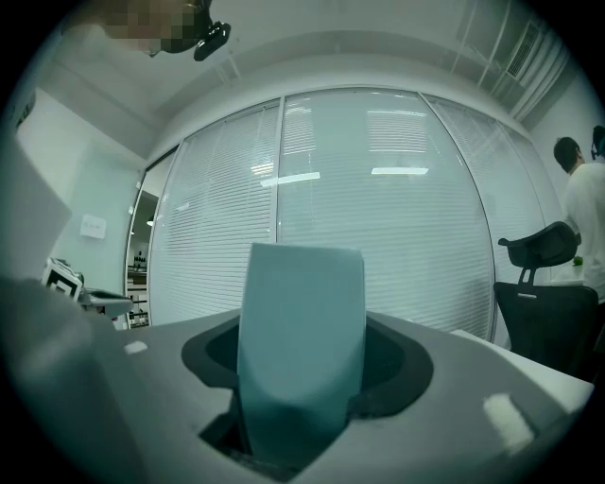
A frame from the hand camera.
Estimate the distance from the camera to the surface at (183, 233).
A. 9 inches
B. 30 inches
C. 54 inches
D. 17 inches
B.
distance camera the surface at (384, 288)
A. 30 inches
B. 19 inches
B.
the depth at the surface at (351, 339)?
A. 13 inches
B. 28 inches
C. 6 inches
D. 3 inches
D.
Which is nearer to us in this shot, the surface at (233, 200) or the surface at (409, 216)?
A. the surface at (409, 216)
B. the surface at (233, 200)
A.
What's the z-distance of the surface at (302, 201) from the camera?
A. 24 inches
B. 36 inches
A.
